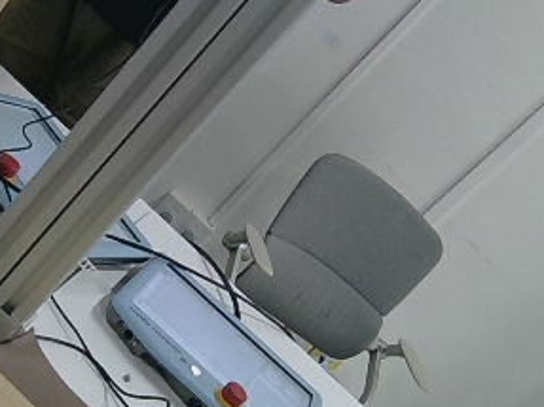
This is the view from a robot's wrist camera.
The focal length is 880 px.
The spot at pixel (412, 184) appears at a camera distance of 2.49 m.
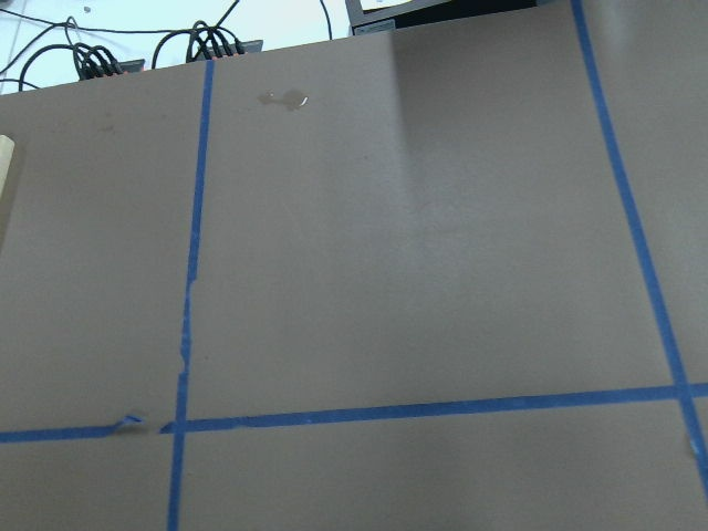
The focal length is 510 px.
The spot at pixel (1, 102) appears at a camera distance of 0.61 m.
